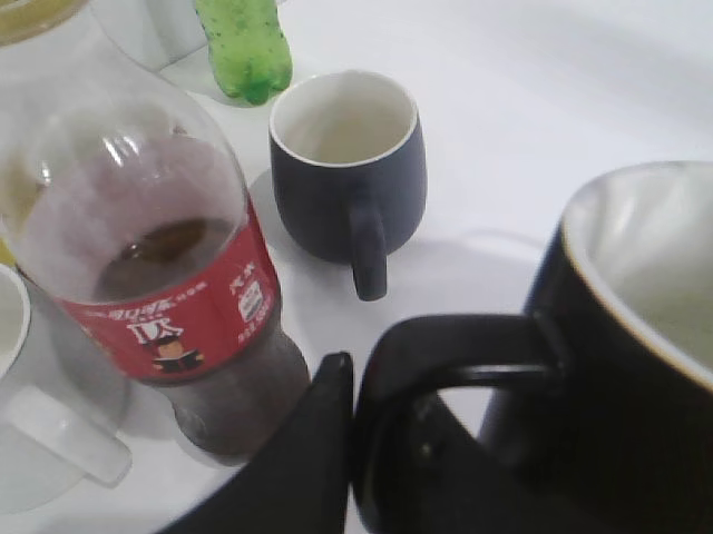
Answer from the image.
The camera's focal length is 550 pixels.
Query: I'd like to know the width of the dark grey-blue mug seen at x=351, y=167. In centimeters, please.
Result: My estimate is 8.3 centimeters.
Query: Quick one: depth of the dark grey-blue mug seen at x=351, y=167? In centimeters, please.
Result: Somewhere near 25.7 centimeters.
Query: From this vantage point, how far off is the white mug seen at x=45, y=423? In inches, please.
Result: Depth: 8.2 inches.
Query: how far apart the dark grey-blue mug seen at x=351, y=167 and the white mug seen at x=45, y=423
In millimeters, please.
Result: 162 millimeters or so.
